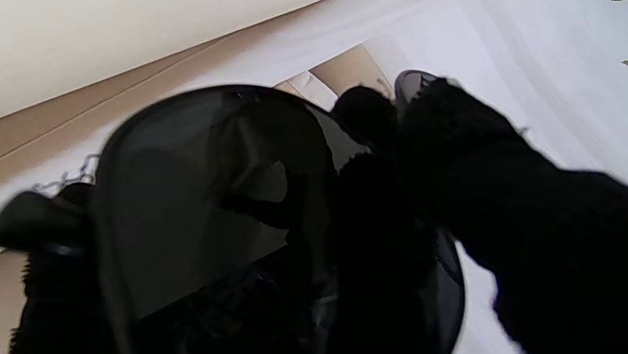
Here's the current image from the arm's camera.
What's the length of the vector from the spot at [192, 84] to the spot at [73, 174]?
A. 220mm
B. 150mm
C. 323mm
B
What's the front-to-back distance from the spot at [73, 174] to the spot at [192, 84], relative to the camera?
A. 127mm
B. 66mm
B
How far from the spot at [63, 106] is the spot at [89, 110]?
A. 81mm
B. 43mm
C. 23mm
C
what depth is the spot at [547, 6] at
A. 1174mm
B. 689mm
C. 2000mm
B
please estimate depth for the spot at [63, 106]
A. 402mm
B. 1333mm
C. 732mm
A
